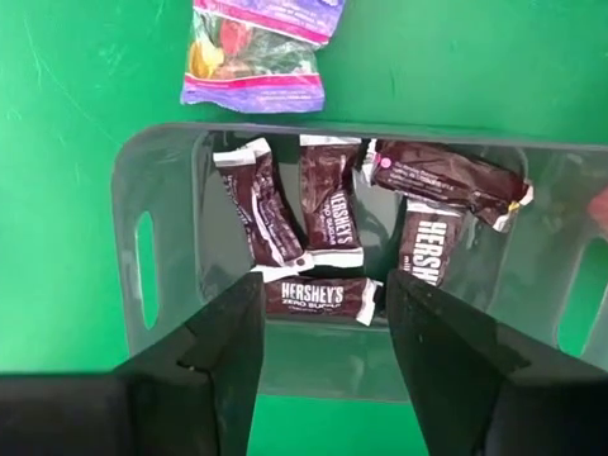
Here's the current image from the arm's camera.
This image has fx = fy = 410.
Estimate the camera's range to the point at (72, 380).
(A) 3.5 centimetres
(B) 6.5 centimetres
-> A
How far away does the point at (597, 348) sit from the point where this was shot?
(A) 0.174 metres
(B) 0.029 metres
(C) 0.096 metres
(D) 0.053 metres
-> A
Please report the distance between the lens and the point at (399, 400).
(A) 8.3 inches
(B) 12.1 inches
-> A
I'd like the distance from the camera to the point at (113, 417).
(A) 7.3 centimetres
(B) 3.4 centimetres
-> B
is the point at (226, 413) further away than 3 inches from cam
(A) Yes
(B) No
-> B
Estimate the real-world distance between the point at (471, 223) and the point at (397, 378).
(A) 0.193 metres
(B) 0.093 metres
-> B
